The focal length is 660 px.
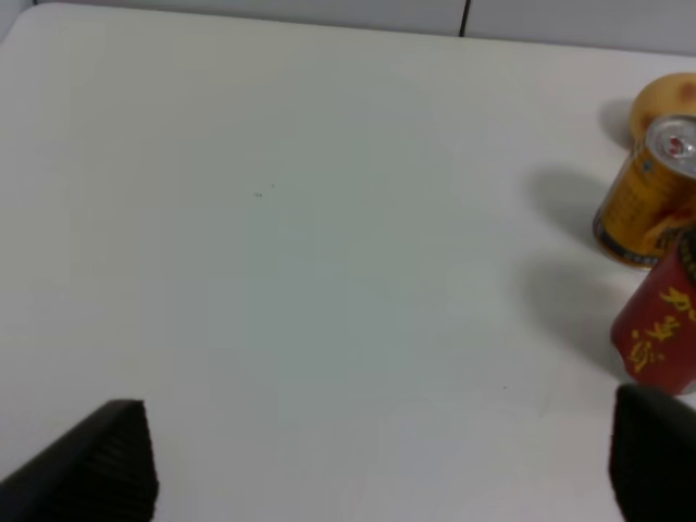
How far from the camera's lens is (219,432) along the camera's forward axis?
34.3 centimetres

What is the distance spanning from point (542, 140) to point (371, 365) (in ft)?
0.829

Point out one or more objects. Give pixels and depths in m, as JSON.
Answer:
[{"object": "fruit", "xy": [666, 103], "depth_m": 0.485}, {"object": "red can", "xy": [658, 338], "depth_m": 0.363}, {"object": "gold can", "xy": [647, 200], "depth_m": 0.398}]

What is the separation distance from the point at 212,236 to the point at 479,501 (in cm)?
22.6

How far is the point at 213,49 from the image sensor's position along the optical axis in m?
0.551

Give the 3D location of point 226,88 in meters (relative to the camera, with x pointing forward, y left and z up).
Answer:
(0.521, 0.100, 0.138)

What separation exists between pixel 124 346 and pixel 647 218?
31.8 cm

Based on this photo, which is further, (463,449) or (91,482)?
(463,449)

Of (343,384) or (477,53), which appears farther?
(477,53)

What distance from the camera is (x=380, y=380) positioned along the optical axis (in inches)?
14.67

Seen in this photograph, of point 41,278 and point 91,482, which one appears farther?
point 41,278

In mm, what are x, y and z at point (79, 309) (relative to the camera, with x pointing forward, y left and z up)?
(381, 157, -26)

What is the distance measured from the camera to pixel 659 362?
1.220ft

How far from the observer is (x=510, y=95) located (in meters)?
0.554

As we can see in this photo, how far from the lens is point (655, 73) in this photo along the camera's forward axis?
0.598 meters

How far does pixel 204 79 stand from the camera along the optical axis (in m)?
0.525

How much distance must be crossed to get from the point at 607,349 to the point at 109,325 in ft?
0.964

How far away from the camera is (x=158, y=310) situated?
38.6 centimetres
